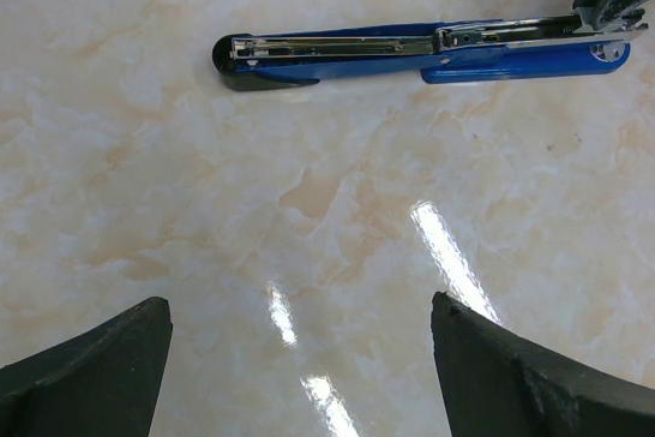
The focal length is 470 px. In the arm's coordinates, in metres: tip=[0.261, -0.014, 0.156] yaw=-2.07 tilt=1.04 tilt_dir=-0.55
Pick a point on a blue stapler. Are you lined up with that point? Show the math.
Blue stapler: at (586, 42)
Going straight down, the gripper lands at: (283, 317)
Error right in the image: about 0.200 m
Error up in the image: about 0.180 m
Image right, in the arm's axes = (cos(yaw), sin(yaw)) = (cos(-2.07), sin(-2.07)) = (-0.479, -0.878)
Image up, in the arm's axes = (-sin(yaw), cos(yaw)) = (0.878, -0.479)
Move = error right * image right + error up * image up = 0.200 * (-0.479, -0.878) + 0.180 * (0.878, -0.479) = (0.062, -0.262) m
New position = tip + move = (0.261, -0.014) + (0.062, -0.262) = (0.323, -0.276) m
Distance to move = sqrt(0.062^2 + (-0.262)^2) = 0.269 m
Lined up (within 0.02 m)? 0.269 >= 0.02, so no
